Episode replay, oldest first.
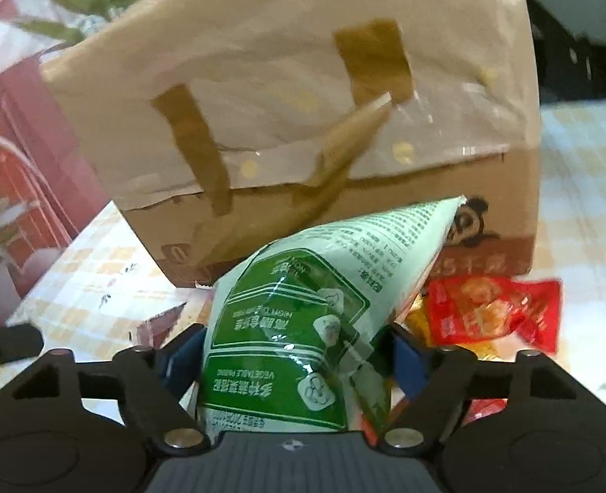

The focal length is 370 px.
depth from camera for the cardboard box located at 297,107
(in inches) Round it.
7 inches
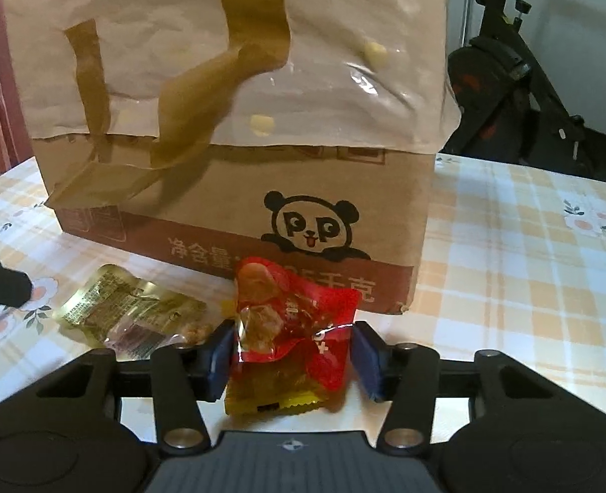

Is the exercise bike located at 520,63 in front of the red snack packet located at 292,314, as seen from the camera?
No
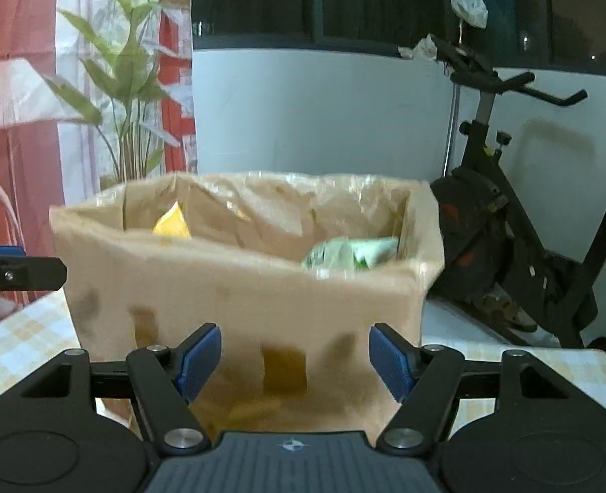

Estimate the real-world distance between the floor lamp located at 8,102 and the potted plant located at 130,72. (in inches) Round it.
11 inches
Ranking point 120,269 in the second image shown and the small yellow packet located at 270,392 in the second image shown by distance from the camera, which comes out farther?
Point 120,269 in the second image shown
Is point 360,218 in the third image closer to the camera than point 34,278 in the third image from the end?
Yes
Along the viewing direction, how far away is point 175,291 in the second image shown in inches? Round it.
8 inches
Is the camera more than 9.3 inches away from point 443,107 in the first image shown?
No
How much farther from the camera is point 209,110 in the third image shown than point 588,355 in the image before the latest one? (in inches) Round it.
38 inches
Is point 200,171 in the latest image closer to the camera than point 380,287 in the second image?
No
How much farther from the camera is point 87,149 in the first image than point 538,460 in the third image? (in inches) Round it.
7 inches
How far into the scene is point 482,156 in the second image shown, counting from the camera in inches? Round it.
46 inches
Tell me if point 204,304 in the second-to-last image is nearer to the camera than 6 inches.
No
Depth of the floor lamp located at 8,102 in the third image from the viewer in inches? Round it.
18 inches
